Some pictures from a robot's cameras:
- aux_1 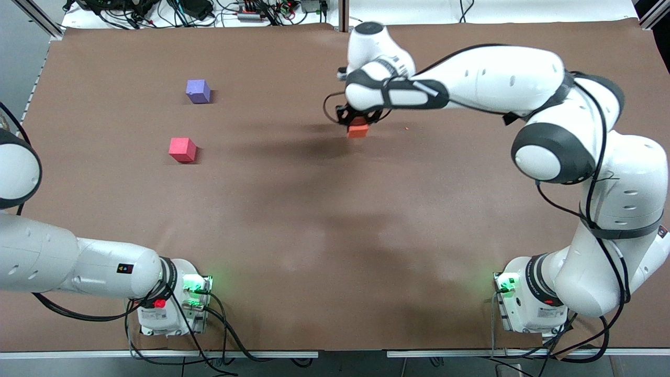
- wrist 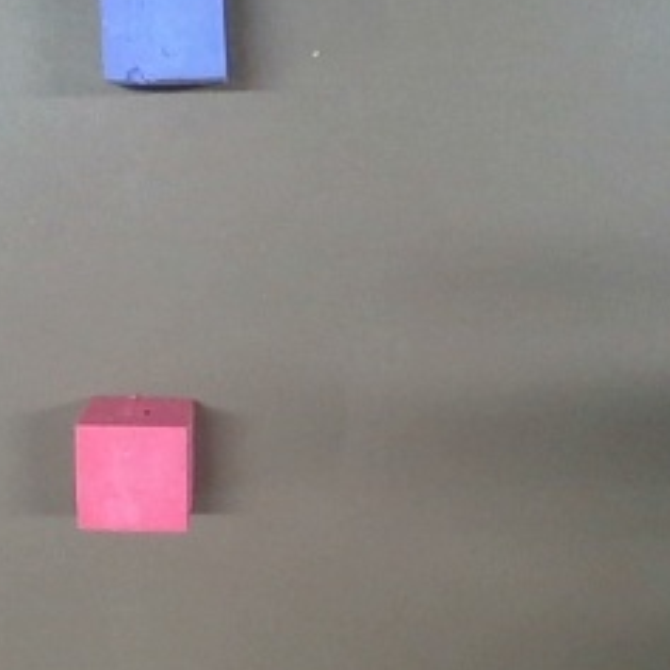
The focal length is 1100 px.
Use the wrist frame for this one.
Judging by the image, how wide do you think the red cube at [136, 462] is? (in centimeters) Roughly 6.5 cm.
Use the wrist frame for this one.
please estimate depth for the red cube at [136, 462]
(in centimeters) Roughly 58.5 cm.
